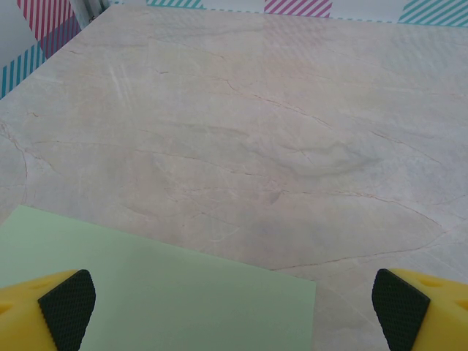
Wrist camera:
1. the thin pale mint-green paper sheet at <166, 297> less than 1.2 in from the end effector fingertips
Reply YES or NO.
NO
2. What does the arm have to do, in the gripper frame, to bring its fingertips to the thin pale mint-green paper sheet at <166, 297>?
left 1.3 in / down 1.9 in / forward 1.5 in
